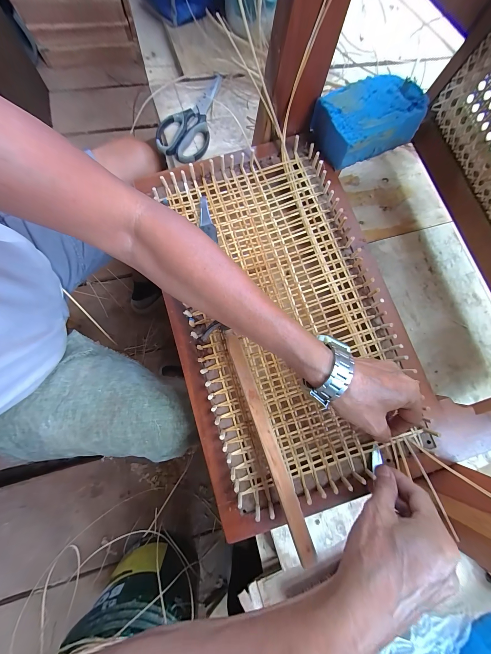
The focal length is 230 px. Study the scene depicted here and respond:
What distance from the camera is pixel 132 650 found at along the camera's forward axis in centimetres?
18.8

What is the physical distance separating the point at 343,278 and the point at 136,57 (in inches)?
60.79

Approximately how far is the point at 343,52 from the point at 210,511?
1250mm

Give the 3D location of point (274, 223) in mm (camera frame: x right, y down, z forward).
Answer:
(42, -152, 342)

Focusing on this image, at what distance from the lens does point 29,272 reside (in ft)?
0.974

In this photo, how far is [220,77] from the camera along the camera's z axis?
441 mm

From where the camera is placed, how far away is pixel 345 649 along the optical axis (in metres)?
0.162

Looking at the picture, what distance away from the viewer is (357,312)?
1.044 ft

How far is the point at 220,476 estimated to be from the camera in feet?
0.911

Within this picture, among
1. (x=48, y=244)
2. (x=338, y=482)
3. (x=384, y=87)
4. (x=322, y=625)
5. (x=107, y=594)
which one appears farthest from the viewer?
(x=107, y=594)

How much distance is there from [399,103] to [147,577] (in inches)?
41.25

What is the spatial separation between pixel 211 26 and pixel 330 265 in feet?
1.750

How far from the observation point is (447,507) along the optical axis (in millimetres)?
234

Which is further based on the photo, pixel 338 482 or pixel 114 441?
pixel 114 441

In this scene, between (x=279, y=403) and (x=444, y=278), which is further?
(x=444, y=278)

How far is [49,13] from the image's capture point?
3.028 ft

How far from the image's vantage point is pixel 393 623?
16.6 centimetres

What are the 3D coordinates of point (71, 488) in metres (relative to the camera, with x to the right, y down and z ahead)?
(-0.548, 0.510, 0.738)

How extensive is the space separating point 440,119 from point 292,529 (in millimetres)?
608

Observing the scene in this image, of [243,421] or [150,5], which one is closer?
[243,421]

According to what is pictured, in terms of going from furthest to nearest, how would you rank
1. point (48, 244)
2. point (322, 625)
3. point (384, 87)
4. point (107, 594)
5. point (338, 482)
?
point (107, 594)
point (48, 244)
point (384, 87)
point (338, 482)
point (322, 625)

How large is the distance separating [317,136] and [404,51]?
0.588 meters

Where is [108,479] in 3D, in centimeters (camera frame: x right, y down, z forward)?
(-44.4, 49.5, 75.8)
